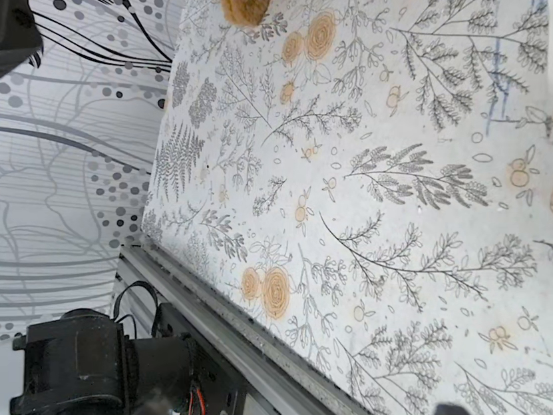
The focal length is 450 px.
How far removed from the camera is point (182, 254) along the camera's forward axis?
542 millimetres

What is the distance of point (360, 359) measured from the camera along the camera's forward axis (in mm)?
293

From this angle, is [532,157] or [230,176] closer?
[532,157]

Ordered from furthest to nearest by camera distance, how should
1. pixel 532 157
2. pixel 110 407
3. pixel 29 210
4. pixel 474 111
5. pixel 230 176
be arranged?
pixel 29 210, pixel 230 176, pixel 110 407, pixel 474 111, pixel 532 157

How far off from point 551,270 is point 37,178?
0.660m

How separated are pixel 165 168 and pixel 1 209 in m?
0.236

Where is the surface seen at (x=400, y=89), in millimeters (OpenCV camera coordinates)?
(82, -73, 286)

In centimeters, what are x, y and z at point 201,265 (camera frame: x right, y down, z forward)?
(-8.0, 5.6, 49.6)

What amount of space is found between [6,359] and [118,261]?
0.372 metres

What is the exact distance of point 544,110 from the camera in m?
0.209

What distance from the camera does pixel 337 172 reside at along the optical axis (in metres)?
0.329

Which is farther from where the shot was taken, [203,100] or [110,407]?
[203,100]

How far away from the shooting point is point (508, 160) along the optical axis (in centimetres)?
22.2

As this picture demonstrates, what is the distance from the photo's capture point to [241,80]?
47.0cm

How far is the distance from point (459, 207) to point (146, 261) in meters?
0.486

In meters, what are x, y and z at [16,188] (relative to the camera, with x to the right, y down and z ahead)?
(-0.363, -0.028, 0.649)

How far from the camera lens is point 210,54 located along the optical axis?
0.542 meters

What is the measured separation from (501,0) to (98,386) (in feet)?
1.255

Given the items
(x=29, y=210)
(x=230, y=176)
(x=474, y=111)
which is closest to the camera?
(x=474, y=111)

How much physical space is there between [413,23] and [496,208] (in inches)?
5.06

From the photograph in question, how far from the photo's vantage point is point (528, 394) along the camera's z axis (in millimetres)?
205

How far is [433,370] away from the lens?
0.247 metres

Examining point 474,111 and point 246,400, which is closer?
point 474,111
